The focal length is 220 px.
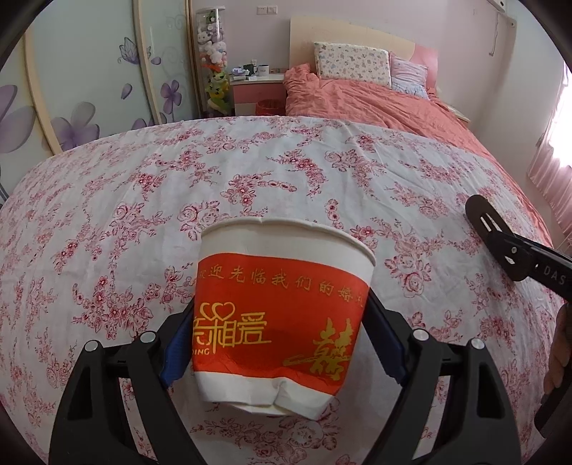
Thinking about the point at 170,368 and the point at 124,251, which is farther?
the point at 124,251

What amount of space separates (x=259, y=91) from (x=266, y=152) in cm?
165.7

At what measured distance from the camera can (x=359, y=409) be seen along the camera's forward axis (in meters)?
0.08

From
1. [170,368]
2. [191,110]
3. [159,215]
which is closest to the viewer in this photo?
[170,368]

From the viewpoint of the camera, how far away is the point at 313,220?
0.16 m

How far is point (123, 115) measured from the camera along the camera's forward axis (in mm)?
840

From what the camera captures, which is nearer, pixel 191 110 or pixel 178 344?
pixel 178 344

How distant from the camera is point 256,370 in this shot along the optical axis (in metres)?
0.07

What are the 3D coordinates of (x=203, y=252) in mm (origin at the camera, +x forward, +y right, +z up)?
(99, -38, -9)

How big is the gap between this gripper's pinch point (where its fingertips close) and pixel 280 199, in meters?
0.08

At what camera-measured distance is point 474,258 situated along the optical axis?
14.4 centimetres

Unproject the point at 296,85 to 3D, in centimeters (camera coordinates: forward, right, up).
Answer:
(121.7, 7.6, 97.8)

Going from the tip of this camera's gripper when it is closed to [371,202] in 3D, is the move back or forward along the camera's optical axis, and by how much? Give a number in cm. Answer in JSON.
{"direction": "forward", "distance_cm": 4.7}

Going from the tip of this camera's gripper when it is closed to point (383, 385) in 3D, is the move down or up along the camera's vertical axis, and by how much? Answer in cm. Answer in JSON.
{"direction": "down", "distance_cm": 4.9}

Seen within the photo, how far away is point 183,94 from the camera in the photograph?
4.866 feet

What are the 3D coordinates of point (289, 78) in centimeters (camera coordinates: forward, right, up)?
(134.5, 2.9, 115.8)

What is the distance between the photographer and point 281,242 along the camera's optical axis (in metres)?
0.09

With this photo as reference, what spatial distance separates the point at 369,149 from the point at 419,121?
1.26m

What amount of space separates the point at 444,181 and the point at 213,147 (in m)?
0.28

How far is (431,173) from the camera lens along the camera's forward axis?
0.712 ft

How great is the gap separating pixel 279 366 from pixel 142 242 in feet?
0.45

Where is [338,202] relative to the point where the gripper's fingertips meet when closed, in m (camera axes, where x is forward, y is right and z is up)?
(0.046, 0.044, 0.061)

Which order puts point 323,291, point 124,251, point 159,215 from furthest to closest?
1. point 159,215
2. point 124,251
3. point 323,291

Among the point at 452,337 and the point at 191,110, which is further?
the point at 191,110

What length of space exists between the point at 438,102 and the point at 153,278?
7.752ft

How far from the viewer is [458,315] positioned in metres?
0.11

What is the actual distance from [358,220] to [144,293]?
0.16 metres
